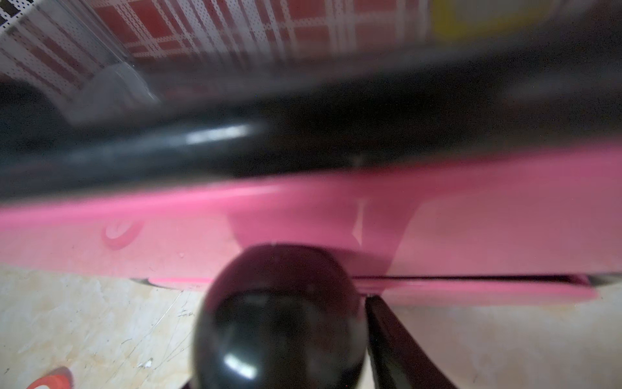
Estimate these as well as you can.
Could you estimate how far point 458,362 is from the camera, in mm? Approximately 150 millimetres.
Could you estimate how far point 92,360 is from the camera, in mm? Approximately 206 millimetres.
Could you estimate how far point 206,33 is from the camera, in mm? Approximately 357 millimetres.
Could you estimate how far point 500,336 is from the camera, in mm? Approximately 151 millimetres.
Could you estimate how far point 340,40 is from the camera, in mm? Approximately 336 millimetres.
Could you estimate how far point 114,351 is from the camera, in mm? Approximately 206 millimetres.
